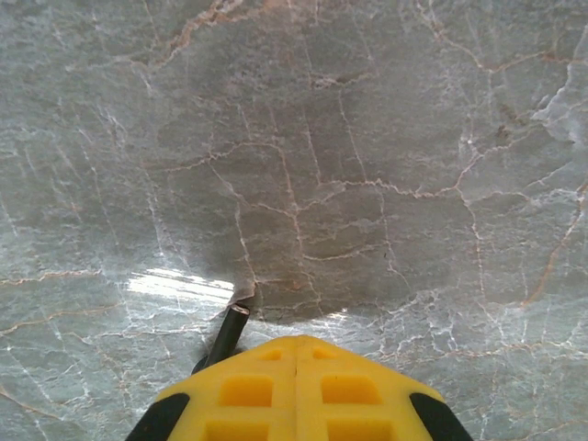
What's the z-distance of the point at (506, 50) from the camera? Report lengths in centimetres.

about 7.7 cm

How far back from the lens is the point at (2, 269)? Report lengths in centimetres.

about 9.6 cm

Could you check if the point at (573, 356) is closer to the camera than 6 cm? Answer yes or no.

no

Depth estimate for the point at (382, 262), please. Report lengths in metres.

about 0.096 m

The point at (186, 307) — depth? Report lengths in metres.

about 0.101 m

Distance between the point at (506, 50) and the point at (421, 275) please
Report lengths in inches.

about 2.2 in

